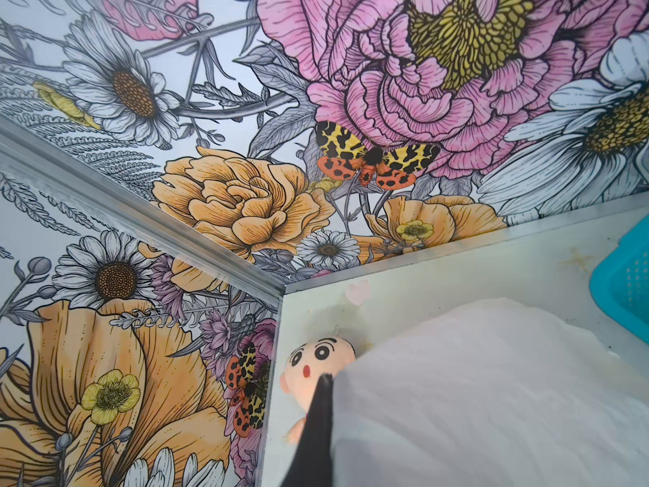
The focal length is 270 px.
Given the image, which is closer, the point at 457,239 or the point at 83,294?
the point at 83,294

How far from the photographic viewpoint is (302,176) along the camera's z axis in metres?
0.384

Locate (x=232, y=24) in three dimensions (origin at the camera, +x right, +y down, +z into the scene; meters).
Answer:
(-0.081, -0.182, 0.241)

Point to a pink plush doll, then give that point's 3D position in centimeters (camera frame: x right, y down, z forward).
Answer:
(316, 358), at (-1.0, 16.0, 41.4)

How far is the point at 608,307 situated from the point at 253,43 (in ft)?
1.366

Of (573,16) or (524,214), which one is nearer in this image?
(573,16)

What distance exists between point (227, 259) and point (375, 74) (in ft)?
1.372

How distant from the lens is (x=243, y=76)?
27.7 cm

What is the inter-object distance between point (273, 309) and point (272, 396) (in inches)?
7.11

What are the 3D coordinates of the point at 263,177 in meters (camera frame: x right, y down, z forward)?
(-0.087, -0.089, 0.391)

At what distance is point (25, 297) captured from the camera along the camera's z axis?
32.7 cm

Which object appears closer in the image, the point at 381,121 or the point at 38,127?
the point at 381,121

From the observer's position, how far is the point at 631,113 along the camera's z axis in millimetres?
277

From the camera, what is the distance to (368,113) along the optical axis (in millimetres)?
300

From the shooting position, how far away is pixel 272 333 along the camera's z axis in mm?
643

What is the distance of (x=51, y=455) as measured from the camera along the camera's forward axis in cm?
31.8

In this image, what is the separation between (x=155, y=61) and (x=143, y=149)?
124 millimetres

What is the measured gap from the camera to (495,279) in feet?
1.340
